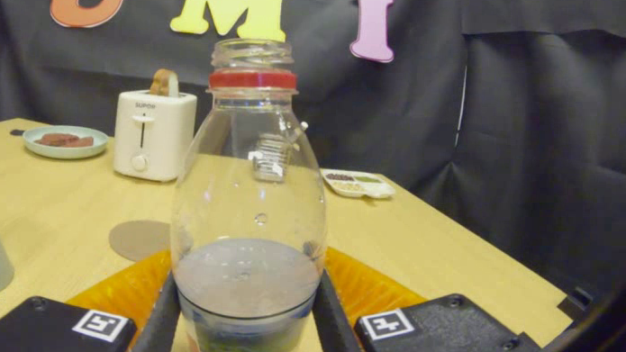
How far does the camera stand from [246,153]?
0.302 feet

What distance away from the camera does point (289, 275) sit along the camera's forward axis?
100 mm

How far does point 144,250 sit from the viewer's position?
27.1 cm

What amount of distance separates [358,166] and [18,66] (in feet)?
3.825

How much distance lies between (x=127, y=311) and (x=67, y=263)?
0.209 metres

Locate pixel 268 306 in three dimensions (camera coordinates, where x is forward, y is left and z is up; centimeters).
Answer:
(9.9, 1.3, -5.6)

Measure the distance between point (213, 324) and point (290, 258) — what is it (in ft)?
0.150

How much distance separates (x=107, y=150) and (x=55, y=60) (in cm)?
46.1

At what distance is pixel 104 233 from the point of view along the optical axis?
26.9 cm

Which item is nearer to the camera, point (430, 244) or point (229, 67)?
point (229, 67)

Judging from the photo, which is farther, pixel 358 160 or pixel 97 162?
pixel 358 160

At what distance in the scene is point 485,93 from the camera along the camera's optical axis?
2.945 ft

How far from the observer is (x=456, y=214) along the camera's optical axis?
1.001m

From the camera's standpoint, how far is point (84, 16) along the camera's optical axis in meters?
0.545

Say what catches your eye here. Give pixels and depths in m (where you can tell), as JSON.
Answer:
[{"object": "white toaster", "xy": [152, 134], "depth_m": 0.415}, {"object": "flat round grey-brown coaster", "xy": [138, 239], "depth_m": 0.284}, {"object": "wooden table", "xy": [57, 194], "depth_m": 0.292}, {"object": "pale plate", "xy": [66, 141]}, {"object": "orange ribbed mat", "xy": [372, 289]}, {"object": "clear plastic bottle", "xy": [249, 176]}]

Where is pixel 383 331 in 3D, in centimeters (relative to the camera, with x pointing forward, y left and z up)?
(7.7, -2.5, -5.5)

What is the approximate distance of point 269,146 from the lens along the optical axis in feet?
0.309
